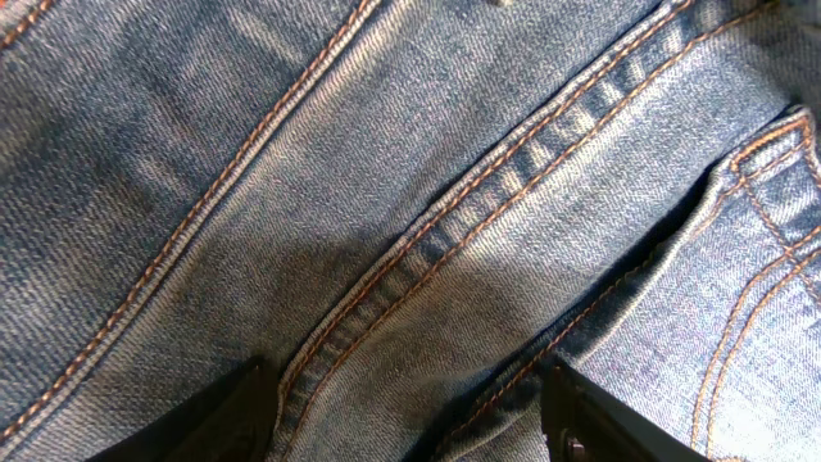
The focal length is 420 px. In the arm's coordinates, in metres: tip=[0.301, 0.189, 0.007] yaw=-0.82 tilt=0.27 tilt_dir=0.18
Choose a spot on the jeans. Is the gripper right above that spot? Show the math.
Jeans: pixel (400, 194)
Where the gripper would land: (406, 372)
Offset right in the picture ~ -0.001 m
Offset up in the picture ~ 0.042 m
Picture right, in the arm's axes = (cos(yaw), sin(yaw)) = (cos(-0.82), sin(-0.82)) = (0.682, -0.731)
Picture up, in the arm's axes = (-sin(yaw), cos(yaw)) = (0.731, 0.682)
Move = offset right * picture right + offset up * picture up = -0.001 * (0.682, -0.731) + 0.042 * (0.731, 0.682) = (0.030, 0.029) m
New position = tip + move = (0.301, 0.189) + (0.030, 0.029) = (0.331, 0.218) m
Distance to move = sqrt(0.030**2 + 0.029**2) = 0.042 m
Lined up (within 0.02 m)? 0.042 >= 0.02, so no
